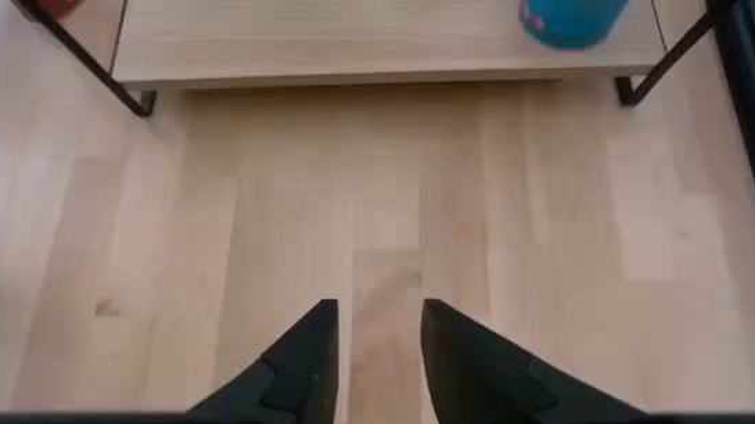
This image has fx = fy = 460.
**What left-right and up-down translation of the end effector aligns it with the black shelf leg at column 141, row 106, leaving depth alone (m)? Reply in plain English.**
0.175 metres to the left and 0.036 metres up, then it's aligned.

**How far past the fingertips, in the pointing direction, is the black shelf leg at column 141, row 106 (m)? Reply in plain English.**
0.292 metres along the approach axis.

